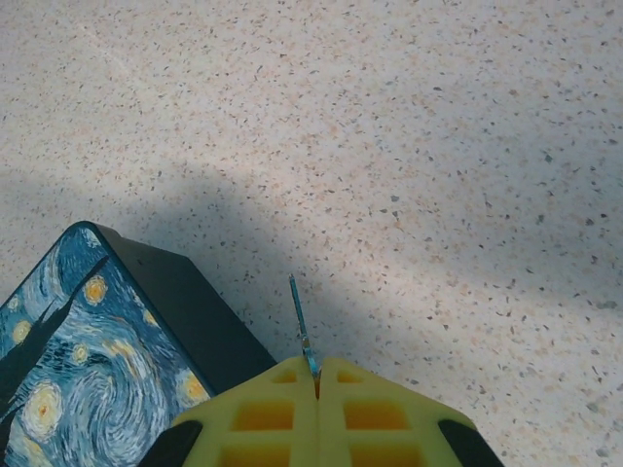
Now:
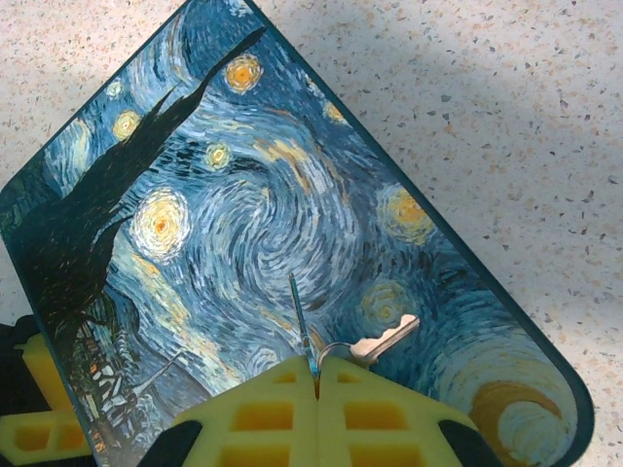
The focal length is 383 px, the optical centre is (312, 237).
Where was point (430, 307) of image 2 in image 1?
hidden
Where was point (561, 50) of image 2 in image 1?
[484, 161]
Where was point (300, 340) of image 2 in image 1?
hidden
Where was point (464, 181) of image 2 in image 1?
[411, 269]
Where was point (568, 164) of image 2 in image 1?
[494, 256]
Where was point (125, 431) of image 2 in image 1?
out of view
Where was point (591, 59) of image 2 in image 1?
[507, 169]
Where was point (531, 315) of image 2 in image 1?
[468, 387]
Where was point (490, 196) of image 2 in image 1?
[431, 282]
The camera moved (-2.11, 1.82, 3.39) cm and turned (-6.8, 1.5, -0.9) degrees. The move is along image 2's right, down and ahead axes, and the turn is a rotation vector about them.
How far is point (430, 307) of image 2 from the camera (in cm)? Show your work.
Same point in image 1: hidden, so can't triangulate
Depth ≈ 9.6 cm
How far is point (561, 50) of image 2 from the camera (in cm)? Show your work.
Same point in image 1: (484, 161)
Lens distortion: small
With the camera's turn undone = (484, 161) rotated by (6.8, -1.5, 0.9) degrees = (479, 116)
Parallax in x = 479 − 561 = -82 px
Pixels from centre = 479 − 312 = 167 px
Depth = (focal length × move right − pixels from centre × move ahead) / parallax = (383 × (-2.11) − 167 × 3.39) / (-82) = (-808.13 − 566.13) / (-82) = -1374.26 / (-82) = 16.8 cm
